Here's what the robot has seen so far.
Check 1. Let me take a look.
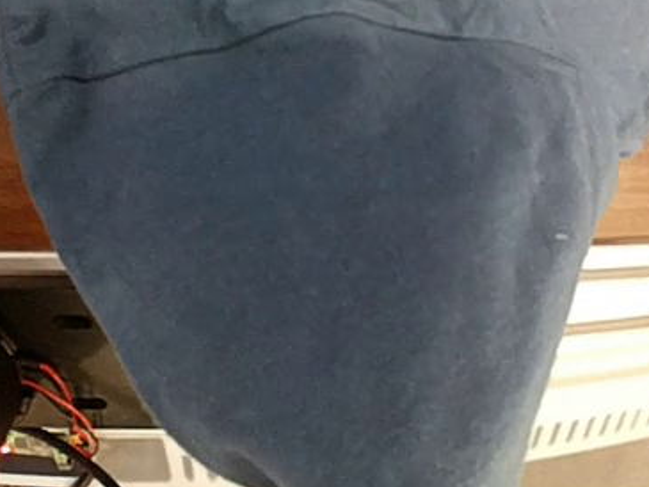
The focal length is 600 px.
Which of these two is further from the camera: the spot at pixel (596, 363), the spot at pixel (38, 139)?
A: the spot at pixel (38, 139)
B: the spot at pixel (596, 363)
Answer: B: the spot at pixel (596, 363)
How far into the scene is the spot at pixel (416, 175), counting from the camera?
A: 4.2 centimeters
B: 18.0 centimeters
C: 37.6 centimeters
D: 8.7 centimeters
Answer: B: 18.0 centimeters
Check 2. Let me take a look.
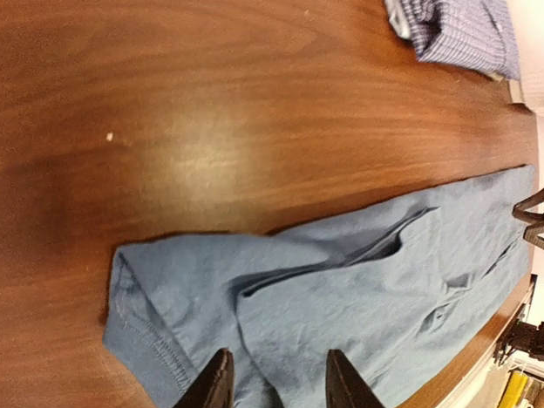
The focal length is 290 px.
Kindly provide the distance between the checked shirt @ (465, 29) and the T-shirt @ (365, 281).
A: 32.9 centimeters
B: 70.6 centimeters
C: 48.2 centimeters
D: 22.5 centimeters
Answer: D: 22.5 centimeters
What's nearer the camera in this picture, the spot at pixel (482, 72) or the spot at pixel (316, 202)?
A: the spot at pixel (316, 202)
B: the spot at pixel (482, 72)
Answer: A: the spot at pixel (316, 202)
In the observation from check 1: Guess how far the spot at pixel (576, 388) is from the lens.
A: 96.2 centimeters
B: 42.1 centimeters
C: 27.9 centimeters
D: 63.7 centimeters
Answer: C: 27.9 centimeters
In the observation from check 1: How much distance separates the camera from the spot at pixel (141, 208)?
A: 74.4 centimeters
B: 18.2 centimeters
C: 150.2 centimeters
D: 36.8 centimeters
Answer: B: 18.2 centimeters
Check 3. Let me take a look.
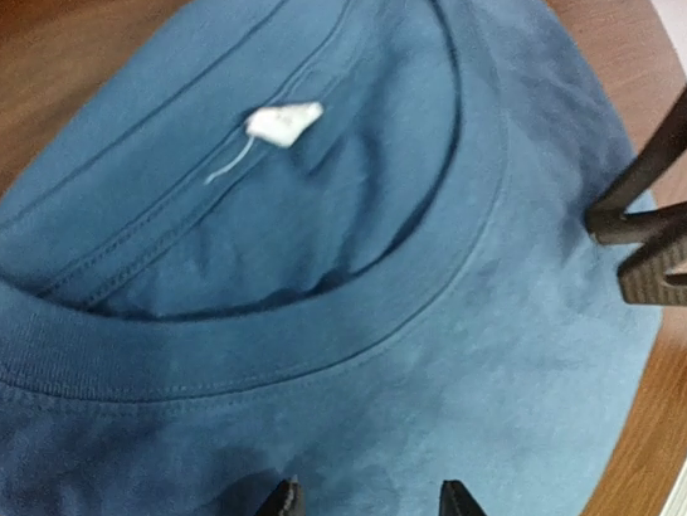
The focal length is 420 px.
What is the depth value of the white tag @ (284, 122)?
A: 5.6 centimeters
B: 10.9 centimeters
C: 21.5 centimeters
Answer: B: 10.9 centimeters
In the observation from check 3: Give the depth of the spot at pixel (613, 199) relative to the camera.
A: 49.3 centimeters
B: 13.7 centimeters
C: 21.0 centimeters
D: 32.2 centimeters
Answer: B: 13.7 centimeters
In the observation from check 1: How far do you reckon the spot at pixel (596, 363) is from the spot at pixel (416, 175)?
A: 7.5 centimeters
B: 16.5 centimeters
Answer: B: 16.5 centimeters
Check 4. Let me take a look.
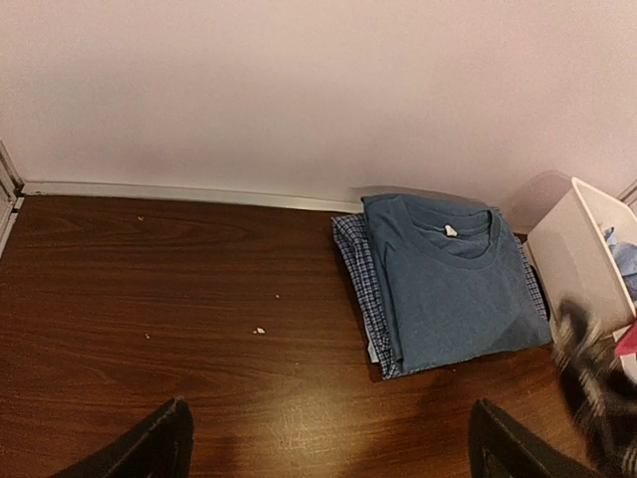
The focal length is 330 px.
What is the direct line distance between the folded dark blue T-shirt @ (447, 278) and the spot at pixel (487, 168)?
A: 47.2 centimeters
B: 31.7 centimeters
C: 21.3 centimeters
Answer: C: 21.3 centimeters
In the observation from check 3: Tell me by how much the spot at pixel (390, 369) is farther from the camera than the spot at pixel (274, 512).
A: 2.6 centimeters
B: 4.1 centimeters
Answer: B: 4.1 centimeters
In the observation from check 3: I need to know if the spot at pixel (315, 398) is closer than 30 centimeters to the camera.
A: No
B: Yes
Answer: B: Yes
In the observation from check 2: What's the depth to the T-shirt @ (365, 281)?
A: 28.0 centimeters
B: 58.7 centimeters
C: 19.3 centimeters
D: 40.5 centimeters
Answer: C: 19.3 centimeters
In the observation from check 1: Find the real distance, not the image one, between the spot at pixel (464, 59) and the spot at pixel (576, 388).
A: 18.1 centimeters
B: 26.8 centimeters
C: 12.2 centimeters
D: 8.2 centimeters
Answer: A: 18.1 centimeters
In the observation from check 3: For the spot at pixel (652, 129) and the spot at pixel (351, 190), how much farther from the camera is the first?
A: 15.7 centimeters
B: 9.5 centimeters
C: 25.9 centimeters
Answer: A: 15.7 centimeters
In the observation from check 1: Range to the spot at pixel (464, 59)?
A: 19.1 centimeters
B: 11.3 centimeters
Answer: A: 19.1 centimeters
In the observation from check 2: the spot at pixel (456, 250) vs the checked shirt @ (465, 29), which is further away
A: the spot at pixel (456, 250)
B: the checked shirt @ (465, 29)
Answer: A: the spot at pixel (456, 250)
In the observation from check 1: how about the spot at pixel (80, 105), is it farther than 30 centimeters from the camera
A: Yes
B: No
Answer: B: No
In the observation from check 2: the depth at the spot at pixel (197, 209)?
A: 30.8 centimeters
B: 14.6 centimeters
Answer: B: 14.6 centimeters
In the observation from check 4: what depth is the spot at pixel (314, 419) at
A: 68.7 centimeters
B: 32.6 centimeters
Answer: B: 32.6 centimeters
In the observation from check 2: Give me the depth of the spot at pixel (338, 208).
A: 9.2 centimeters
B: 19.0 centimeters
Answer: B: 19.0 centimeters
